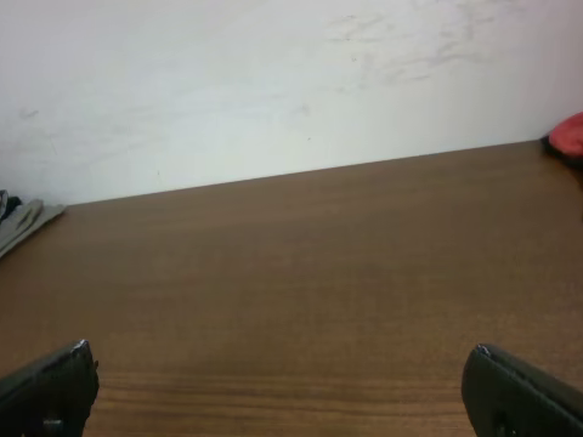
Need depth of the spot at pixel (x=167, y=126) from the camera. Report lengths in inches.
~24.7 inches
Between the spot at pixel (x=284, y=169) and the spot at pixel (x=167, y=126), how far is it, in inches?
~7.9 inches
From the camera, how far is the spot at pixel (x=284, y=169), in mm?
~643 millimeters
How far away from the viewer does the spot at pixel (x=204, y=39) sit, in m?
~0.553 meters
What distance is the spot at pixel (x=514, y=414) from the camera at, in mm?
~78 millimeters
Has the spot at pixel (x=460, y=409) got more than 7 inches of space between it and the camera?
Yep
